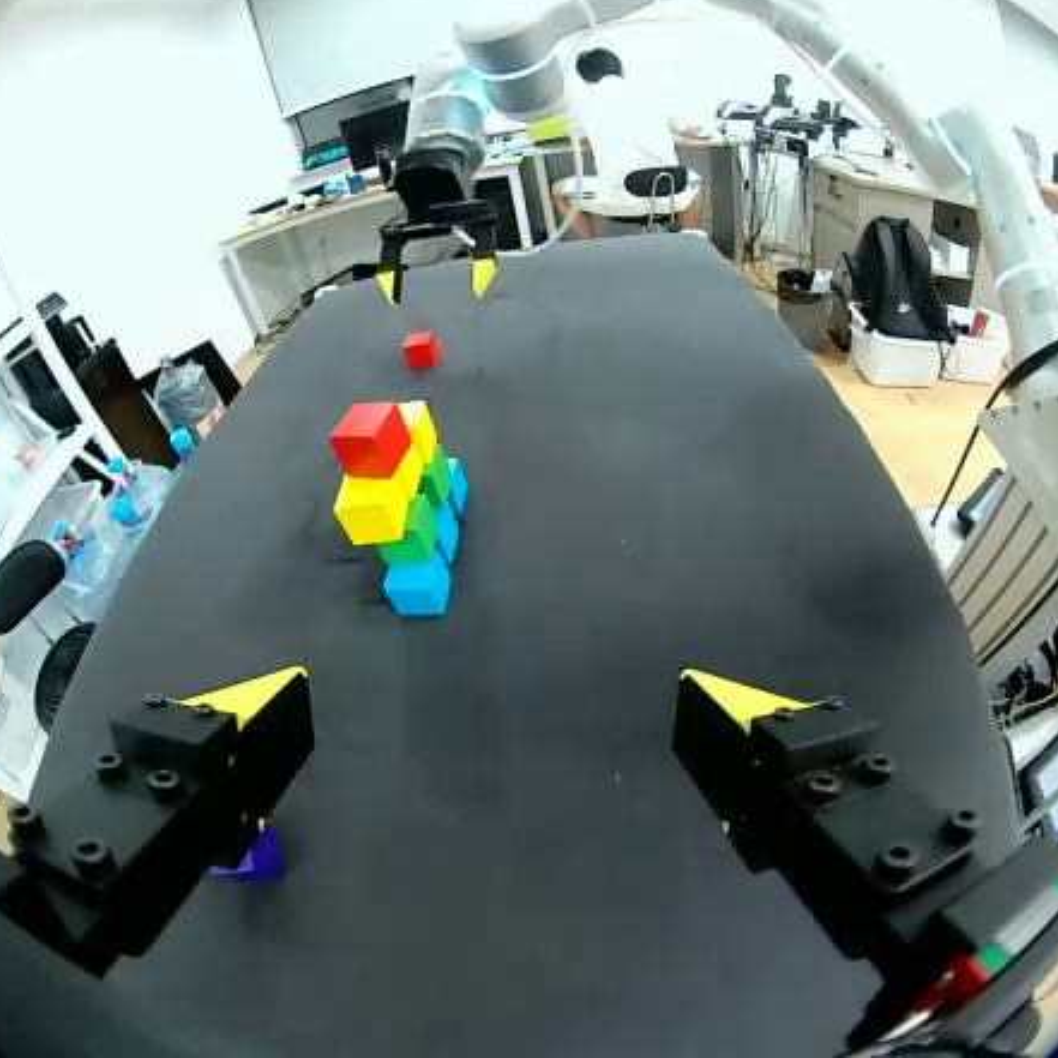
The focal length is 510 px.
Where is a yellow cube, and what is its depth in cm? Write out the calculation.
Location: (368, 505)
Endpoints: (374, 479), (399, 536)
Size in pixels = √((399 − 374)² + (536 − 479)²) = 62 px
Physical size ≈ 3.4 cm
Distance = focal length × physical size ÷ size in pixels = 510 × 3.4 ÷ 62 = 28.0 cm
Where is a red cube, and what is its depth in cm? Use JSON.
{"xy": [368, 440], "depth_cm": 25.5}
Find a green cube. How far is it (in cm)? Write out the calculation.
Location: (416, 548)
Endpoints: (399, 562), (433, 512)
Size in pixels = √((433 − 399)² + (562 − 512)²) = 60 px
Physical size ≈ 3.6 cm
Distance = focal length × physical size ÷ size in pixels = 510 × 3.6 ÷ 60 = 30.6 cm
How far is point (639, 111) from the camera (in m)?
1.626
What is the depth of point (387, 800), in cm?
22.7
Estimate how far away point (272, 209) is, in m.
2.542
